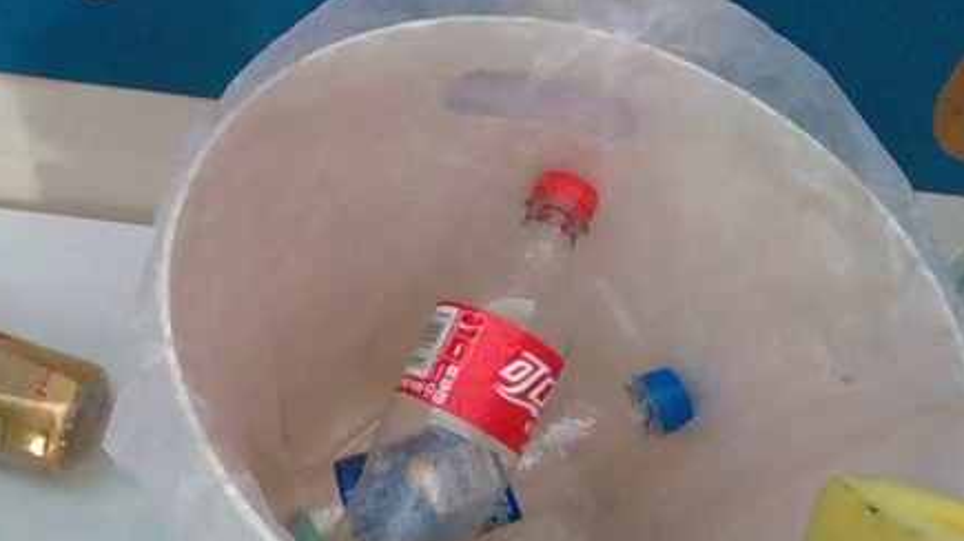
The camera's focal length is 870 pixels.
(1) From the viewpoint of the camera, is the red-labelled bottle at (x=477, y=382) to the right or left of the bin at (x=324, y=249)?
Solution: Right.
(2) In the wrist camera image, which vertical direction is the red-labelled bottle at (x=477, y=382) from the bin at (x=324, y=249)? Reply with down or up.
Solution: Down.
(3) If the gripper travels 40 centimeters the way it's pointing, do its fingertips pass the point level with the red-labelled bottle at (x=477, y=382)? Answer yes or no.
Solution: Yes.
